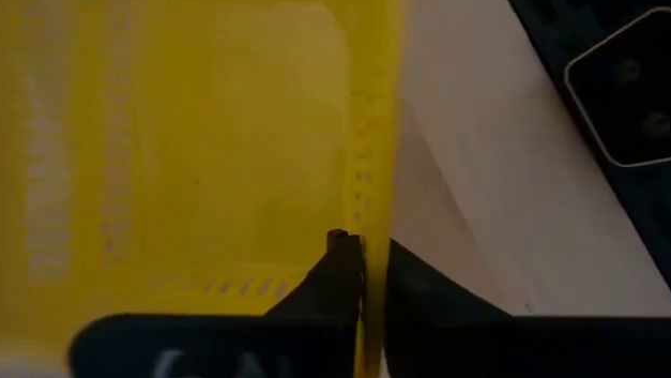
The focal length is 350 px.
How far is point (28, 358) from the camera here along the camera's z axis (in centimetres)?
14.8

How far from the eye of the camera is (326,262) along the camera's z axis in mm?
81

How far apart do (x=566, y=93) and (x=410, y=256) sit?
0.340 ft

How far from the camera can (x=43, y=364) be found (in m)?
0.147

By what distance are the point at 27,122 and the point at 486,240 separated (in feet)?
0.647

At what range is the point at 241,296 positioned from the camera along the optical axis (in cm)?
14.2

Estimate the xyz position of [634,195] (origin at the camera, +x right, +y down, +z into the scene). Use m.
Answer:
(0.116, 0.003, 0.132)

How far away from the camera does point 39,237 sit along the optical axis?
14.8cm

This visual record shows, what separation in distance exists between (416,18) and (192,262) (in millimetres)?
138

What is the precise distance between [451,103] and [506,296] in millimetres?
80

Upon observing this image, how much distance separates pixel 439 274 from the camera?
7.7 cm

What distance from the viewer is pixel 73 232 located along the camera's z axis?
14.8 cm

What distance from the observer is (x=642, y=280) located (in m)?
0.135

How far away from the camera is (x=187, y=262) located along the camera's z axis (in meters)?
0.145

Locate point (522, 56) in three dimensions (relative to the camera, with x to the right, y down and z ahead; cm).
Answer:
(7.6, -5.4, 14.0)

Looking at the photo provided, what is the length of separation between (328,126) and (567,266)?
0.112m

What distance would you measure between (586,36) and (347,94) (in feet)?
0.317

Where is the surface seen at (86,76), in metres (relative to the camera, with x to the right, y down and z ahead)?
(-0.106, -0.048, 0.147)
